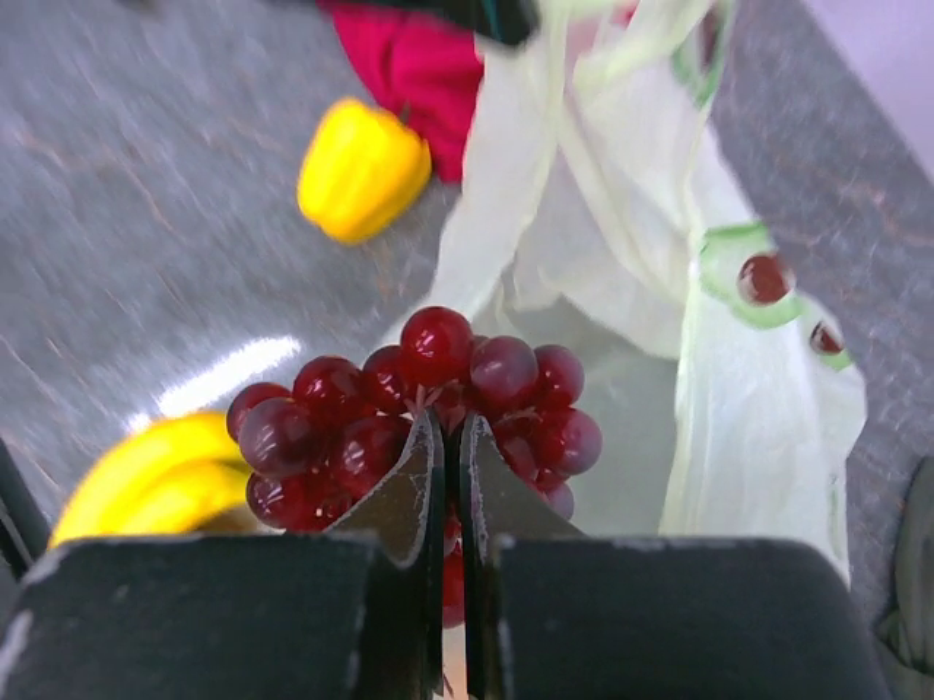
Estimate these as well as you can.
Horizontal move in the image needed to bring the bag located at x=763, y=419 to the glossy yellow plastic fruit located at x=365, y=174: left.
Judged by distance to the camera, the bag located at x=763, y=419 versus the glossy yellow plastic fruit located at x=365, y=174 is closer.
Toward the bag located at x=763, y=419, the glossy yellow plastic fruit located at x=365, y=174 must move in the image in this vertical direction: down.
